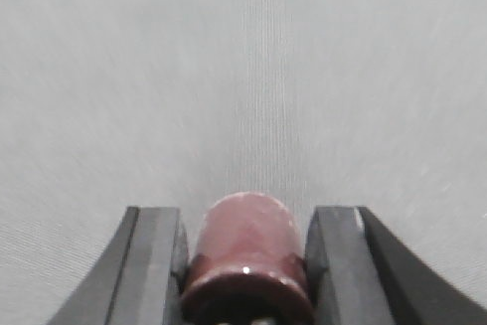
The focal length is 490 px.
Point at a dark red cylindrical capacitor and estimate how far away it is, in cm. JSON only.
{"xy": [244, 296], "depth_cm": 9.7}
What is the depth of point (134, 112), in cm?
36.1
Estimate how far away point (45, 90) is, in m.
0.37
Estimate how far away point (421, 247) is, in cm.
30.0
